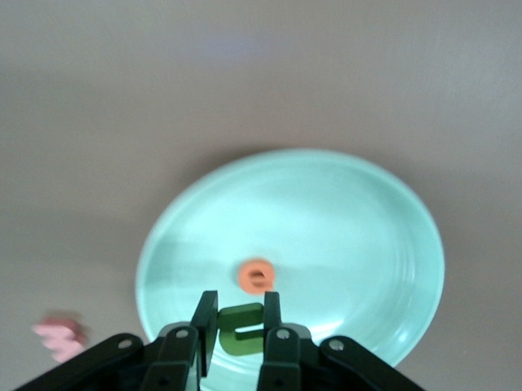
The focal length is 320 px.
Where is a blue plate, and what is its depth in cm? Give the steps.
Location: (348, 239)
Endpoints: (149, 235), (443, 267)
Size in the image = √((443 - 149)² + (267 - 235)²) = 296 px
Physical size ≈ 18.3 cm
Distance from the camera = focal length × physical size / size in the image = 320 × 18.3 / 296 = 19.8 cm
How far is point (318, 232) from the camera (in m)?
0.211
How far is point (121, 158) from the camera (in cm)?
19.2
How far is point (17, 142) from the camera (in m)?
0.185
